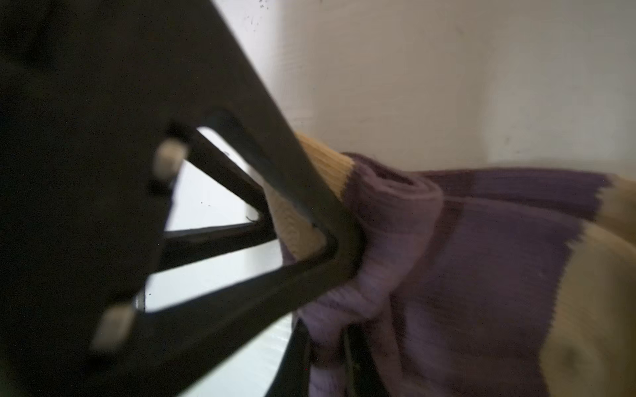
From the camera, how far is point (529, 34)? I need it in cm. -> That's 8.0 cm.
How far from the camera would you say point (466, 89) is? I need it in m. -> Its depth is about 0.088 m.
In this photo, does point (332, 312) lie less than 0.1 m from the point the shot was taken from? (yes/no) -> yes
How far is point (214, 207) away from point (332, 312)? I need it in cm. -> ~10.8 cm
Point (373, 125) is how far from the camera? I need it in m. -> Its depth is about 0.103 m.
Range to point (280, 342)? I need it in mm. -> 131 mm or so.
